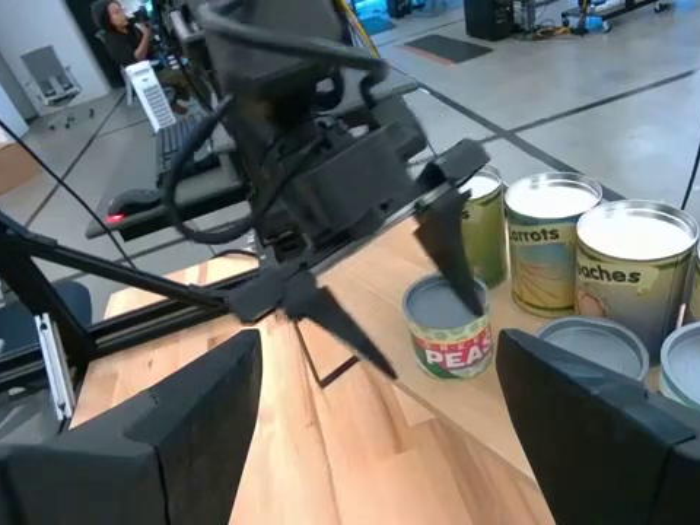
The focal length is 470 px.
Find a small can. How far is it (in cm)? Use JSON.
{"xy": [639, 234], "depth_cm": 30.5}
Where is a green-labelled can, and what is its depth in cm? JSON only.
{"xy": [483, 212], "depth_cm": 39.3}
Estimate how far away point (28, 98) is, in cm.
537.0
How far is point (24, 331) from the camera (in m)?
1.501
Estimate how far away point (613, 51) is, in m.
4.073
